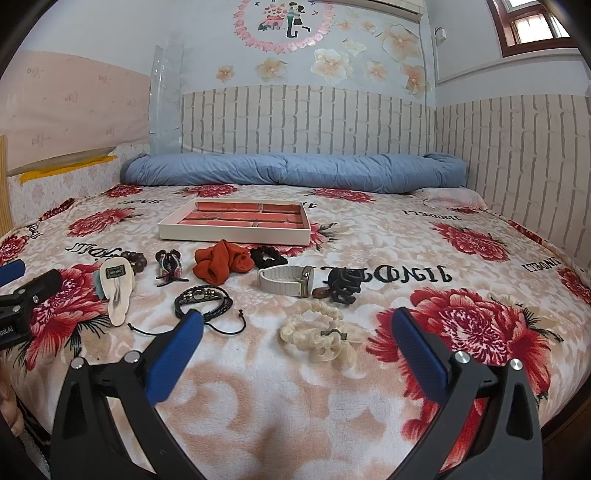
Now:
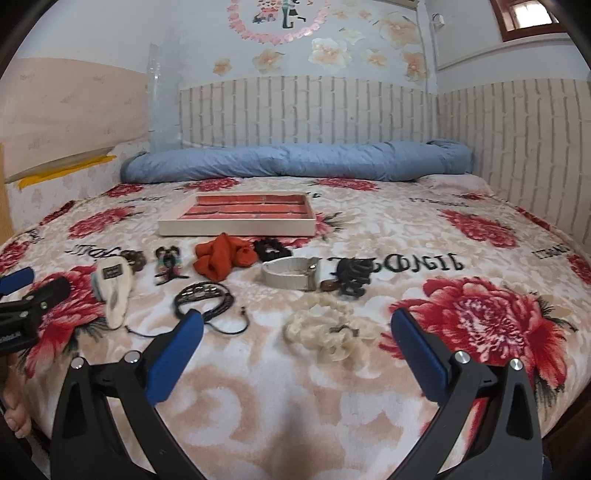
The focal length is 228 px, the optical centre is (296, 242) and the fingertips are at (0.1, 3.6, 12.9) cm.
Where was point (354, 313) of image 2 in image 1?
[343, 318]
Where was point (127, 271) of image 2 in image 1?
[129, 272]
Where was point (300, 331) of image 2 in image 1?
[293, 333]
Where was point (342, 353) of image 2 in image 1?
[331, 354]
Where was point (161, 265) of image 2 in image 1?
[161, 268]
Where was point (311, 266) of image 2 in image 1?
[305, 274]
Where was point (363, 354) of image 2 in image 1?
[351, 356]
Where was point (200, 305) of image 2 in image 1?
[199, 306]
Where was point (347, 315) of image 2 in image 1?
[337, 320]
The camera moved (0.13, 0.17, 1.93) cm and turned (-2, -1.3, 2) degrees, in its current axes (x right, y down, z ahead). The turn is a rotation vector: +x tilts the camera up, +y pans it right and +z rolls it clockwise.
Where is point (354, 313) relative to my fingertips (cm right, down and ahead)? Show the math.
Match in image 1: (343, 318)
Lens distortion: small
With the camera's turn undone = (343, 318) rotated by (2, 1.3, -2) degrees = (350, 308)
Shift in y = 308 - 313 = -5 px, too small to triangulate
Depth ≈ 23.5 cm
Right of the camera ≈ 6.3 cm
Down from the camera ≈ 7.8 cm
Offset = (right, down, depth) - fingertips = (6.3, 7.8, 23.5) - (0.1, 3.6, 12.9) = (6.2, 4.2, 10.6) cm
Between the fingers? no
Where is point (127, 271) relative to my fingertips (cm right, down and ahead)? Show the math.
Match in image 1: (129, 272)
Lens distortion: too large to triangulate
Depth ≈ 24.8 cm
Right of the camera ≈ -23.2 cm
Down from the camera ≈ 4.0 cm
Offset = (right, down, depth) - fingertips = (-23.2, 4.0, 24.8) - (0.1, 3.6, 12.9) = (-23.3, 0.4, 11.9) cm
Between the fingers? no
